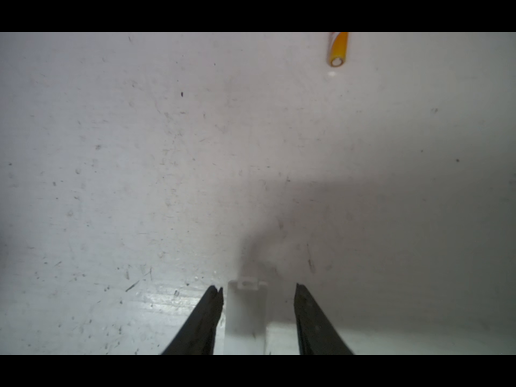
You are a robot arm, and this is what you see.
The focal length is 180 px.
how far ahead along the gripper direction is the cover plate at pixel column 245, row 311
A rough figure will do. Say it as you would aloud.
one centimetre
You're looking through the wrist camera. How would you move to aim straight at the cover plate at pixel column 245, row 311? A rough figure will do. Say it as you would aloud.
one centimetre to the left; three centimetres down
